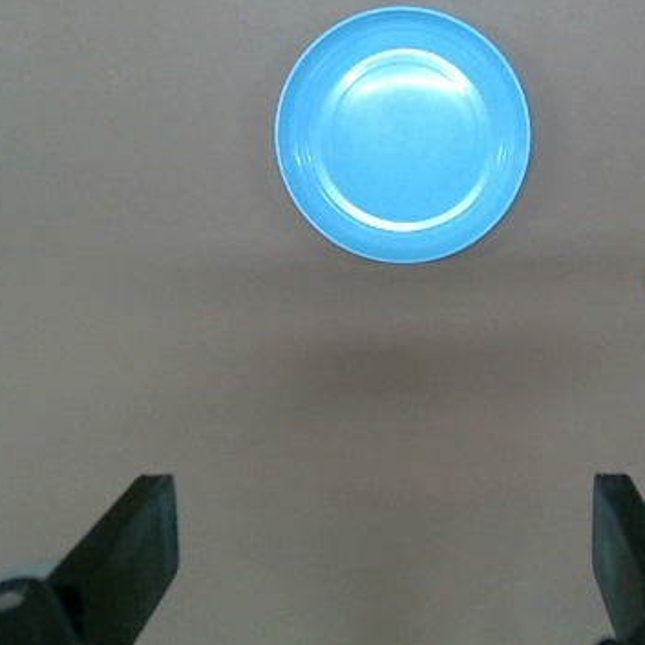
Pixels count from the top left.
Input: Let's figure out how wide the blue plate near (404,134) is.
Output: 199 millimetres
